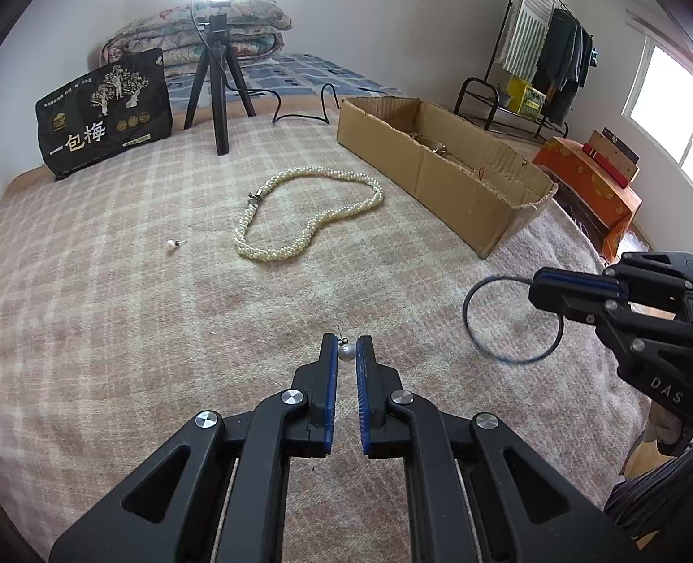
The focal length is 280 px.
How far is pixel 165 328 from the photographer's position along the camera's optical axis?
15.0 cm

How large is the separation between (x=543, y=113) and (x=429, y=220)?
251.5cm

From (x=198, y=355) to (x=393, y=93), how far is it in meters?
0.788

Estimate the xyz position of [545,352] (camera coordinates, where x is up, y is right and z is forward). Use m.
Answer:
(-0.061, 0.166, 0.182)

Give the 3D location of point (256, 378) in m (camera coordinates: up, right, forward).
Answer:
(-0.055, -0.051, 0.145)

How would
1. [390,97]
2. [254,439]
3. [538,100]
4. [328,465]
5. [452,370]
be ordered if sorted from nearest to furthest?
[254,439], [328,465], [452,370], [390,97], [538,100]

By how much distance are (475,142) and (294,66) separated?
0.890m

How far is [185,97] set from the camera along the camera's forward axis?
1.550ft

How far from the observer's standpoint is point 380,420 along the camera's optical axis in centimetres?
7.3

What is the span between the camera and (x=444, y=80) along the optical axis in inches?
61.68

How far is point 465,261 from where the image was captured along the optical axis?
0.230 meters

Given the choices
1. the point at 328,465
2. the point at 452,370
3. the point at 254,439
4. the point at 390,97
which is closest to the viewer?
the point at 254,439

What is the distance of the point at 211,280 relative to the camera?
178 mm

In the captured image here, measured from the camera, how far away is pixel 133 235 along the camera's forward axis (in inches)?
7.48

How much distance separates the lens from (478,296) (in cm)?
20.8

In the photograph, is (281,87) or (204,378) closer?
(204,378)

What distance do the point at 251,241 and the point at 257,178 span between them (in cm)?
9.4

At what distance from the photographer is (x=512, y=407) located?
0.500 ft

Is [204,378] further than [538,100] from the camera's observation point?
No

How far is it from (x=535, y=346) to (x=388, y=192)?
20.7cm

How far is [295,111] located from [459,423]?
18.78 inches

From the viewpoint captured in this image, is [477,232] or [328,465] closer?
[328,465]

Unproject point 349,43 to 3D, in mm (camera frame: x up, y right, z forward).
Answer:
(1395, 22, 1173)
